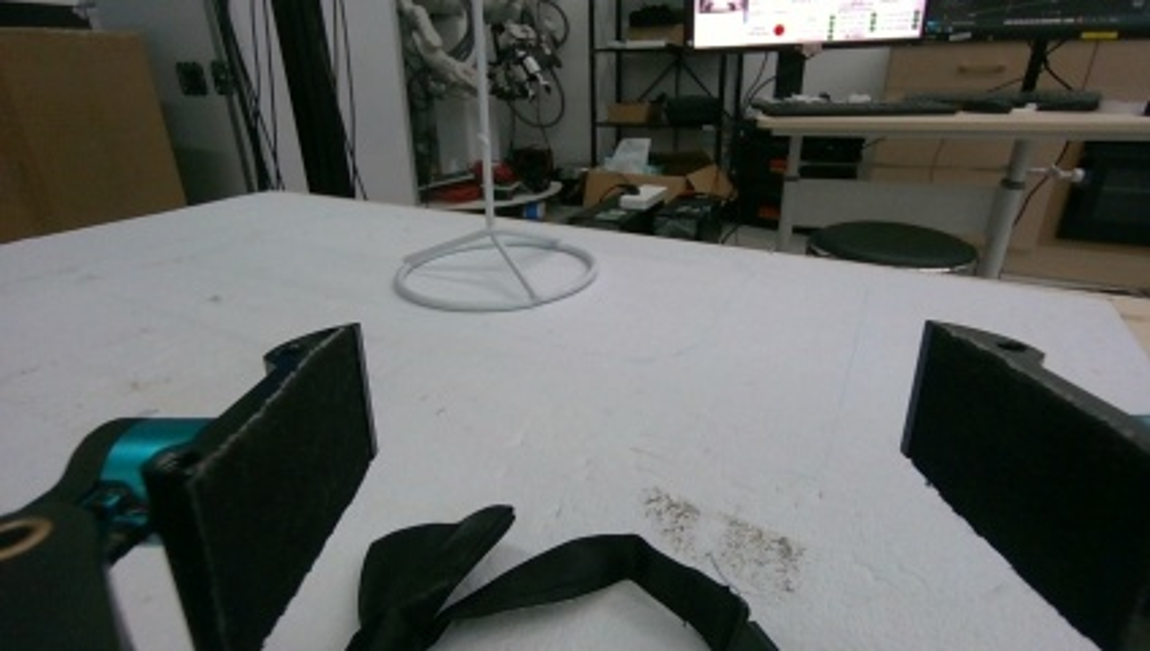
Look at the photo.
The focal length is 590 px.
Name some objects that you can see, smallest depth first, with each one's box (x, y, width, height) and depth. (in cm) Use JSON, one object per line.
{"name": "black fabric strap", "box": [350, 507, 428, 144], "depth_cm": 15.5}
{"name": "white desk", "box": [0, 195, 1150, 456], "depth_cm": 24.0}
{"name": "black round stool", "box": [806, 222, 170, 52], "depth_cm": 117.2}
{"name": "white desk", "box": [757, 111, 393, 166], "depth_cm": 119.8}
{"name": "black keyboard", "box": [906, 90, 195, 21], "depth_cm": 139.4}
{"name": "black keyboard", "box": [751, 100, 206, 17], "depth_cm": 144.7}
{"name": "large cardboard box", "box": [0, 30, 184, 211], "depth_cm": 166.2}
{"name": "large cardboard box", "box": [583, 152, 149, 54], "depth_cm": 272.4}

